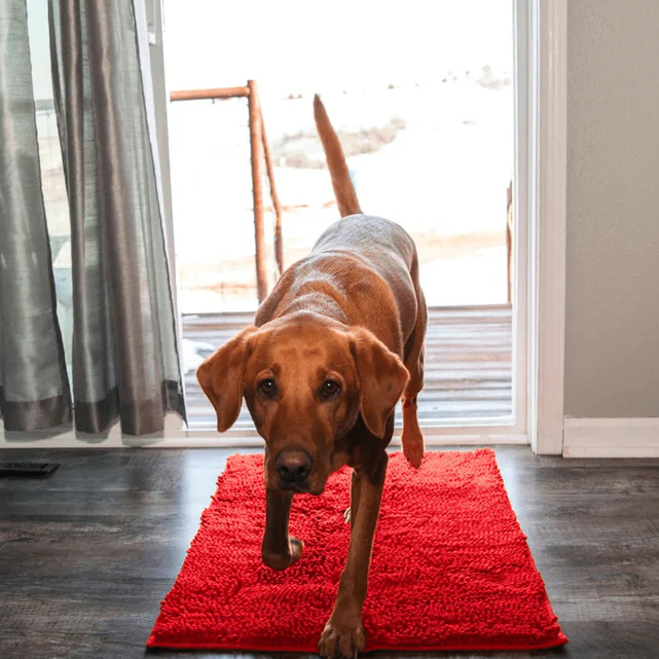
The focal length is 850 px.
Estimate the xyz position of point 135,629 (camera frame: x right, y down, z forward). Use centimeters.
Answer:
(-39, 59, 169)

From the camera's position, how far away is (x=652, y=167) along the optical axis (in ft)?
8.06

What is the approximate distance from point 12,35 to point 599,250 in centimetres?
183

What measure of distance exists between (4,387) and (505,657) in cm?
180

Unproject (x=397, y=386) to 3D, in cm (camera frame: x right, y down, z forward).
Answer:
(12, 10, 156)

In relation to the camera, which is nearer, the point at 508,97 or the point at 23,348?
the point at 23,348

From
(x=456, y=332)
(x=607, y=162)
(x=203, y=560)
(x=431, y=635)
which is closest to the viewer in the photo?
(x=431, y=635)

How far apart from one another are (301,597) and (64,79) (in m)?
1.63

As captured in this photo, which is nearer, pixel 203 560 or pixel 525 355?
pixel 203 560

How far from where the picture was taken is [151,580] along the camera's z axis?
1896 millimetres

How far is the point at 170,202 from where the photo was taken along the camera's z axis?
2738mm

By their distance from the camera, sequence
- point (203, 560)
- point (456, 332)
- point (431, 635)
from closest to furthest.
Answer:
point (431, 635) < point (203, 560) < point (456, 332)

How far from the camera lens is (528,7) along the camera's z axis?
250 cm

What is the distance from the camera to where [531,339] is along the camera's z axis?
2.67m

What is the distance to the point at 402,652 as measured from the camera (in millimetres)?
1584

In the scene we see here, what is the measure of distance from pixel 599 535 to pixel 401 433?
32.0 inches

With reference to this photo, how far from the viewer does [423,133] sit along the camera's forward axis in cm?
519

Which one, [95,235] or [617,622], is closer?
[617,622]

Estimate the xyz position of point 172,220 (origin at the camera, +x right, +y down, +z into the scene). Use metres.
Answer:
(-0.51, -0.35, 2.76)

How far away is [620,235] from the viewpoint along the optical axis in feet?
8.21

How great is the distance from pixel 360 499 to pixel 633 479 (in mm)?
1042

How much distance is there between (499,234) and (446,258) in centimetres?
35

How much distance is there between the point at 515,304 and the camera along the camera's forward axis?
2.73 metres
